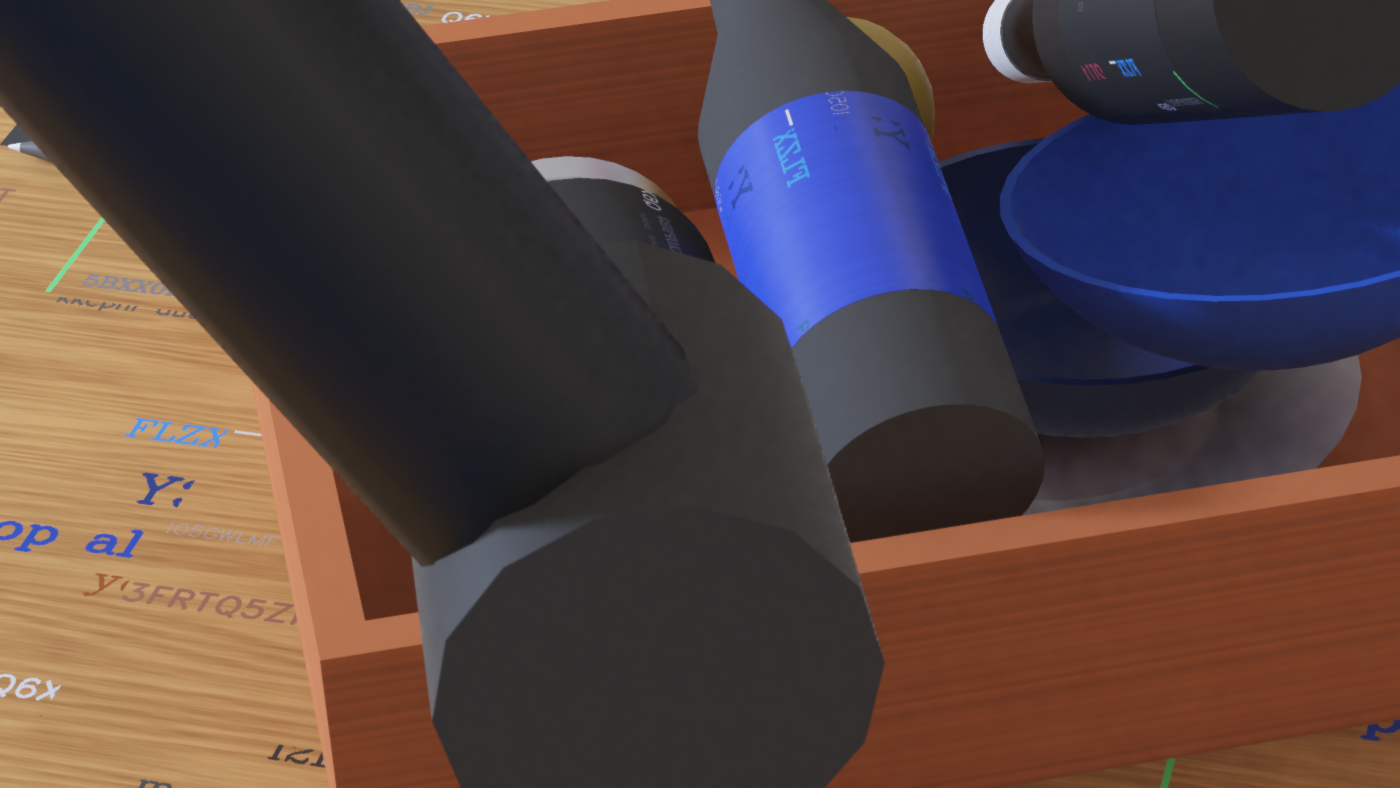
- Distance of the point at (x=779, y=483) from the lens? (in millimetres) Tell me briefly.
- Around 657 mm.
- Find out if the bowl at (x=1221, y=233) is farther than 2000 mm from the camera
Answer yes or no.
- No
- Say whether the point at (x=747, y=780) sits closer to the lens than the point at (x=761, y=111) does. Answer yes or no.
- Yes
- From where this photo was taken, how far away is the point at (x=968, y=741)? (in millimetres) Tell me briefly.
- It's 910 mm away.
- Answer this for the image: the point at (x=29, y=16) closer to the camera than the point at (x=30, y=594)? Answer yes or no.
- Yes
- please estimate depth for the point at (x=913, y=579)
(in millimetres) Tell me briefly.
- Close to 878 mm.
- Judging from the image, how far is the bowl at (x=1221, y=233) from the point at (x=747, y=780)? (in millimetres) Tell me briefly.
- I get 406 mm.
